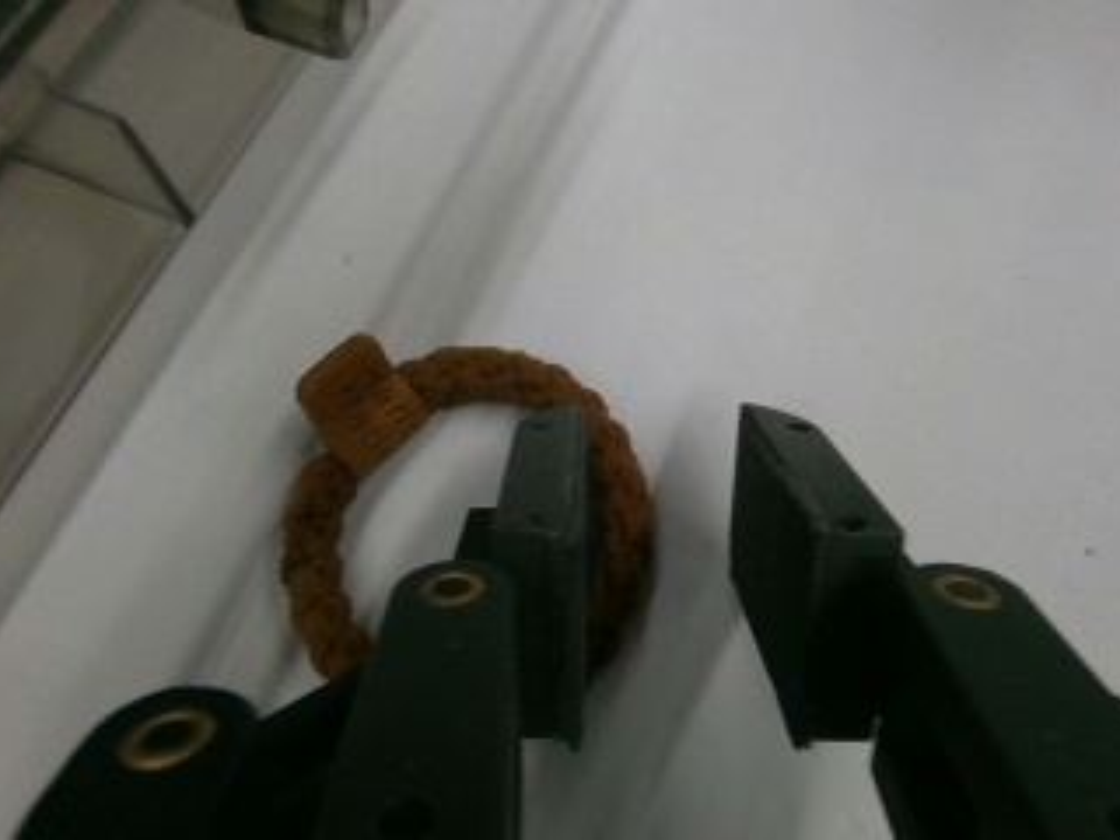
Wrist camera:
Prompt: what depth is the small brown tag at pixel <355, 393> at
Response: 104 mm.

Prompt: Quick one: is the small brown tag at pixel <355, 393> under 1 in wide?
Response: Yep.

